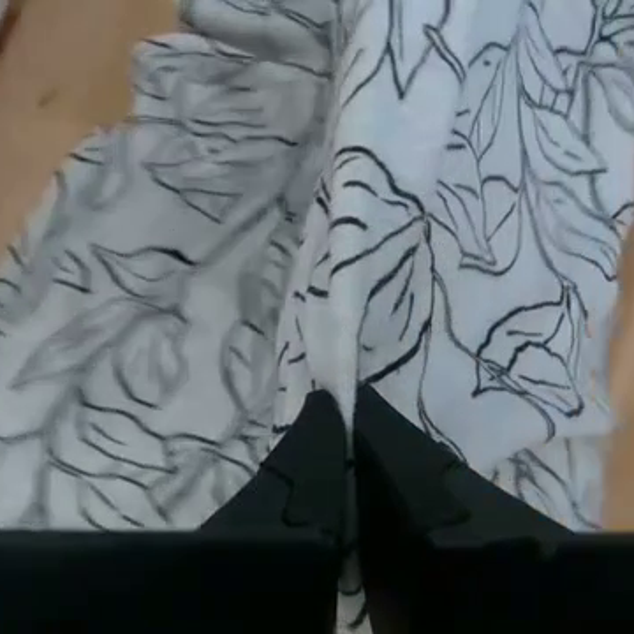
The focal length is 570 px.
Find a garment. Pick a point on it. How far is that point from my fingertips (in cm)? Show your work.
Where the fingertips would meet: pixel (342, 423), depth ≈ 11.0 cm
Garment: pixel (256, 229), depth ≈ 25.2 cm
Forward = object depth − fingertip depth = 25.2 − 11.0 = 14.2 cm
Right of the fingertips ≈ -2.5 cm
Down from the fingertips ≈ -6.0 cm
Straight-line distance = √(forward² + right² + down²) = √(14.2² + (-2.5)² + (-6.0)²) = 15.6 cm
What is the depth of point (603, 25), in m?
0.235
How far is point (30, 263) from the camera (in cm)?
25.7
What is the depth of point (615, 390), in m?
0.235
